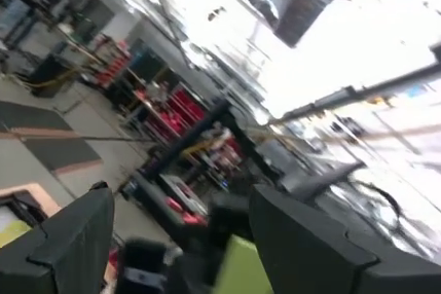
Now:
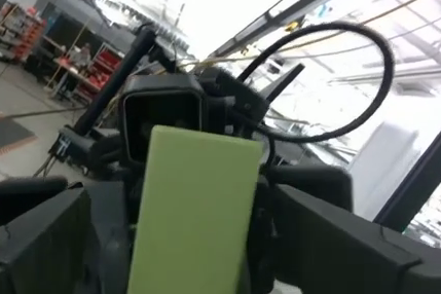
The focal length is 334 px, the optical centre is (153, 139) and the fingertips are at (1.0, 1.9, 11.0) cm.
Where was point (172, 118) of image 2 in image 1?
[236, 225]
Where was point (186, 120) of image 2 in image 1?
[244, 228]
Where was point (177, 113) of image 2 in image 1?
[238, 222]
